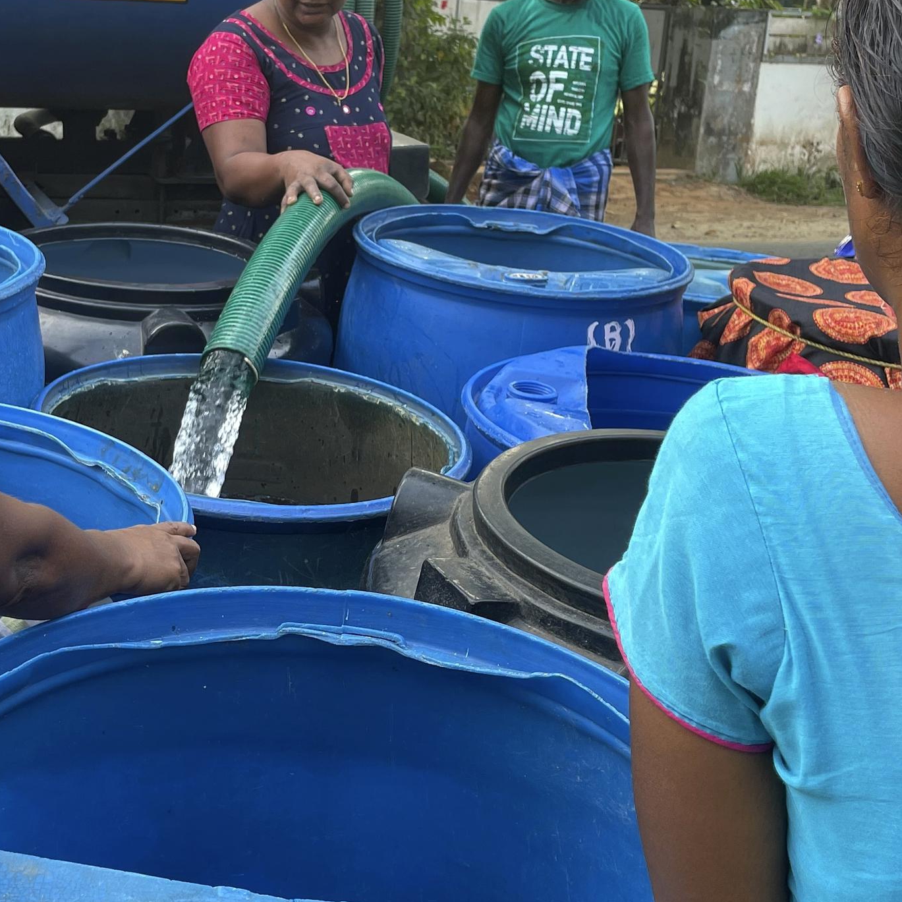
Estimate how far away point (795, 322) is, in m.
2.363
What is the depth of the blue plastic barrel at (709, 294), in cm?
311.5
